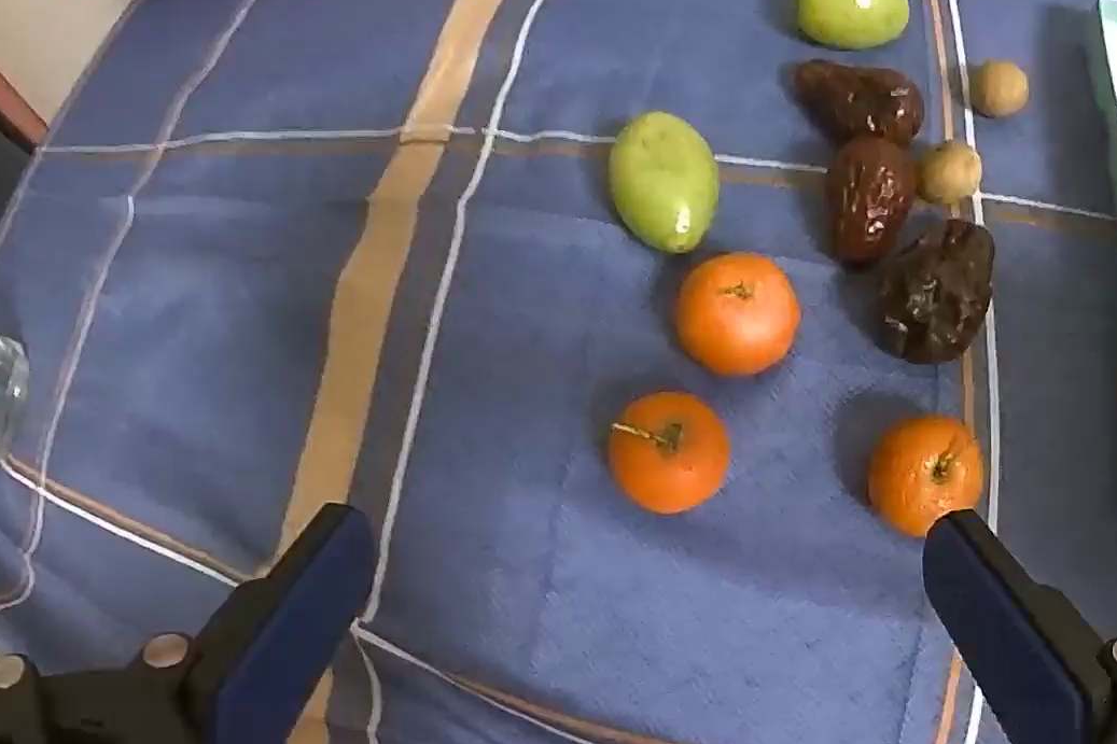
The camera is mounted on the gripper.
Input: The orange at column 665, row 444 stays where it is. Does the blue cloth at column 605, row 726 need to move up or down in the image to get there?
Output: Up
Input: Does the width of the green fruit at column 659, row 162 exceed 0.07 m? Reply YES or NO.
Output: NO
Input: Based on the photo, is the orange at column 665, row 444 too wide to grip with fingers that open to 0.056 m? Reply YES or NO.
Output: NO
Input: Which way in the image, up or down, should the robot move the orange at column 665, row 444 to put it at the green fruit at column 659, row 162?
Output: Up
